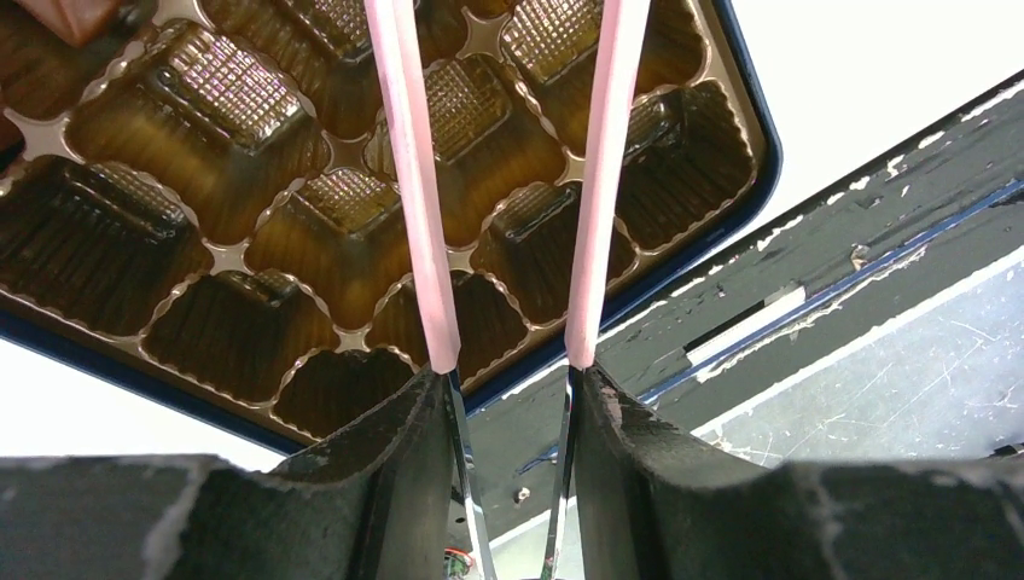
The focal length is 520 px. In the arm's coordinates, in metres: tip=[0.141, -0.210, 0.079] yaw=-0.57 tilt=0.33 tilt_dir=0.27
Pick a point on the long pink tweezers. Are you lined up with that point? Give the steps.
Long pink tweezers: pixel (428, 268)
Going straight down, the gripper lands at: (492, 293)
Gap right in the picture ≈ -0.021 m
Gap up in the picture ≈ 0.045 m
Picture right, in the arm's axes = (cos(yaw), sin(yaw)) = (cos(-0.57), sin(-0.57)) = (0.842, -0.540)
Picture up, in the arm's axes = (-sin(yaw), cos(yaw)) = (0.540, 0.842)
Move = gap right × picture right + gap up × picture up = -0.021 × (0.842, -0.540) + 0.045 × (0.540, 0.842) = (0.007, 0.049) m
Goal = tip + move = (0.141, -0.210) + (0.007, 0.049) = (0.148, -0.161) m
Length of the move = √(0.007² + 0.049²) = 0.049 m
Lined up (within 0.02 m)? 0.049 ≥ 0.02, so no
